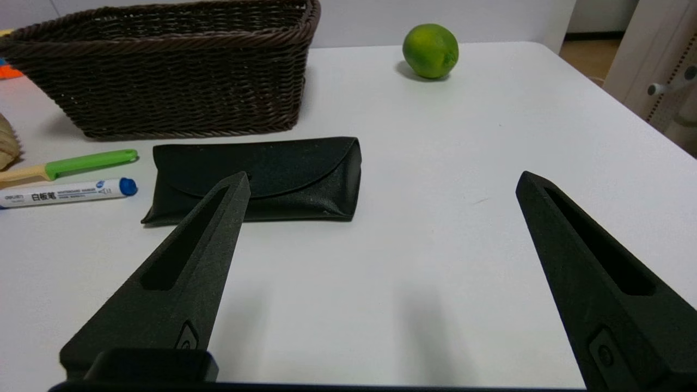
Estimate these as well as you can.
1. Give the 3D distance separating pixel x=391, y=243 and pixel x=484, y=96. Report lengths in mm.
about 269 mm
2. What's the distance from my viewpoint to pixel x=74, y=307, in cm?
about 21.1 cm
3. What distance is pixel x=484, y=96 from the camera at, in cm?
about 42.0 cm
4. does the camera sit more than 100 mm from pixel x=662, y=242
yes
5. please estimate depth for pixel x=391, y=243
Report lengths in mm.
about 241 mm
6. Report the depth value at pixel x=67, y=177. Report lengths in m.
about 0.331 m
